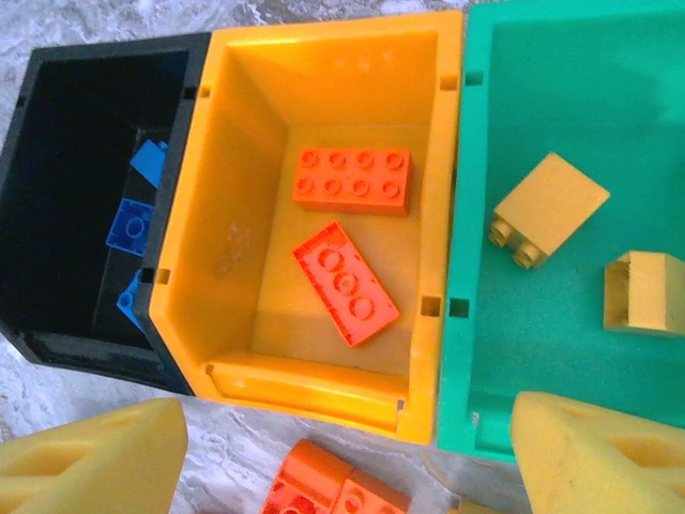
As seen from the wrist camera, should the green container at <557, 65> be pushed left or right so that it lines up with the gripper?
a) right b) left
b
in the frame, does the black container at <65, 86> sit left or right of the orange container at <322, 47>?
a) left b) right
a
